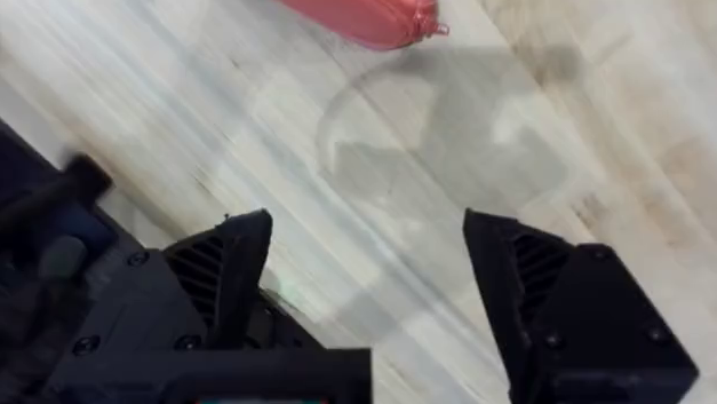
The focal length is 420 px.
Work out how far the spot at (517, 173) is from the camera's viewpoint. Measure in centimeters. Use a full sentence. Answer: The depth of the spot at (517, 173) is 42.9 cm.
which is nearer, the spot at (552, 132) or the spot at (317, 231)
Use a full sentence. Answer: Of the spot at (552, 132) and the spot at (317, 231), the lower depth value goes to the spot at (552, 132).
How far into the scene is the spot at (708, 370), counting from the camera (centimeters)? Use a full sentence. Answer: Looking through the camera, the spot at (708, 370) is about 49.3 cm away.
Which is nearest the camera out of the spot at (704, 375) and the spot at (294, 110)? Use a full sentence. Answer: In this photo, of the spot at (704, 375) and the spot at (294, 110), the one closer to the camera is the spot at (294, 110).
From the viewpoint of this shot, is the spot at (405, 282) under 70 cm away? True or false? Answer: True
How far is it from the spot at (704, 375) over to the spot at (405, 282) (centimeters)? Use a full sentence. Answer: Going straight from the spot at (704, 375) to the spot at (405, 282) covers 37.8 cm.
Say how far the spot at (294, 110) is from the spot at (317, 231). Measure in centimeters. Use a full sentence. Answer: The actual distance between the spot at (294, 110) and the spot at (317, 231) is close to 13.7 cm.
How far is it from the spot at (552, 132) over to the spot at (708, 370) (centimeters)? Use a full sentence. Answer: Taking depth into account, the spot at (552, 132) and the spot at (708, 370) are 35.9 cm apart.
